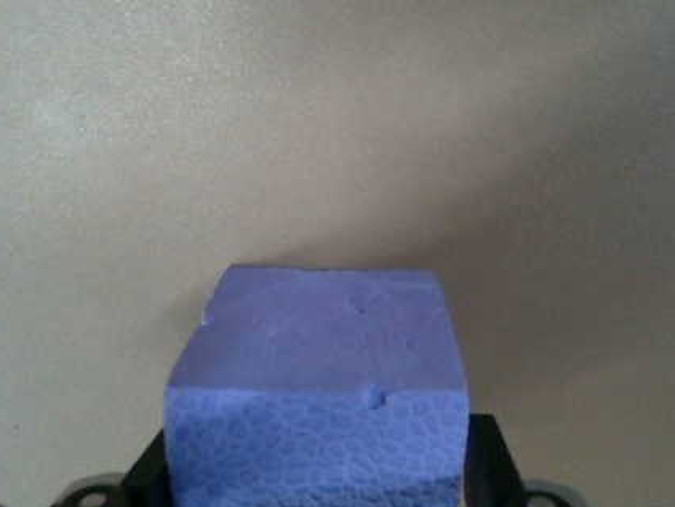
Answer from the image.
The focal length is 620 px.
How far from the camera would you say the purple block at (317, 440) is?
Looks like 4.8 in.
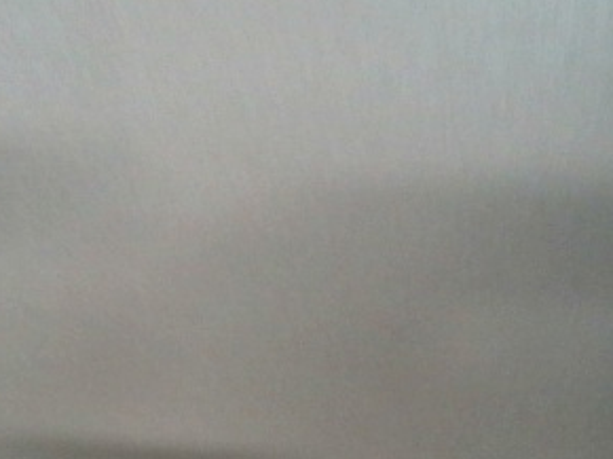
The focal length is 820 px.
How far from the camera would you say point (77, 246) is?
Looks like 8.4 in.
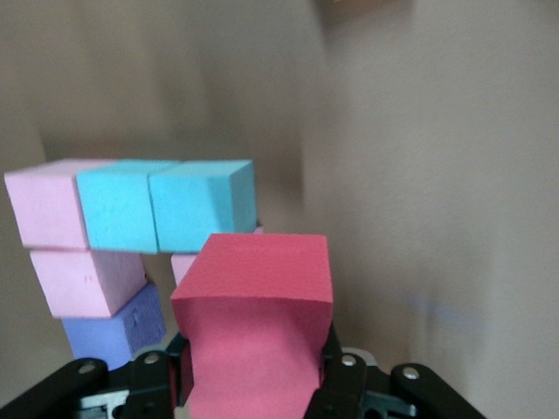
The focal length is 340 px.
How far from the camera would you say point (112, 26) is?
Looks like 10.5 in.
